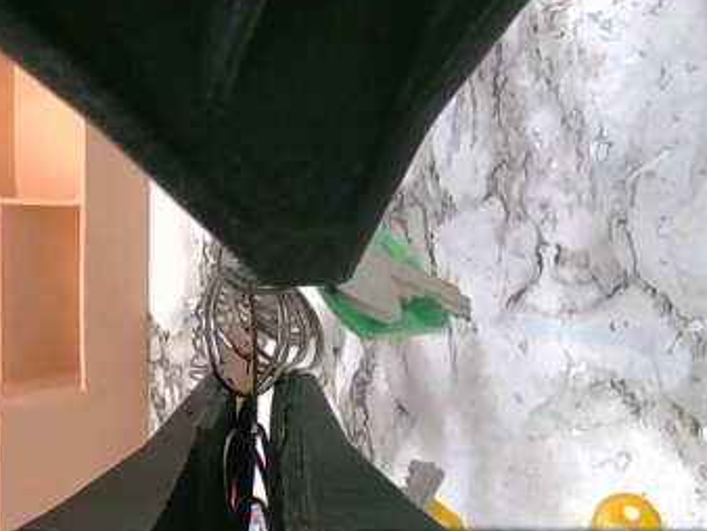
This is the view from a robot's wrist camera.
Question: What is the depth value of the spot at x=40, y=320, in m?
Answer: 0.358 meters

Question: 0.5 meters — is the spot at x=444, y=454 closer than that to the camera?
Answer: Yes

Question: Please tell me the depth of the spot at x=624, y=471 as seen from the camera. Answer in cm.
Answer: 28.7 centimeters

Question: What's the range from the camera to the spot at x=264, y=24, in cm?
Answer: 7.3 centimeters

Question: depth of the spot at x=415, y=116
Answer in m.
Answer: 0.086 meters

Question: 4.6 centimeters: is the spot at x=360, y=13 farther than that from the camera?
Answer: Yes

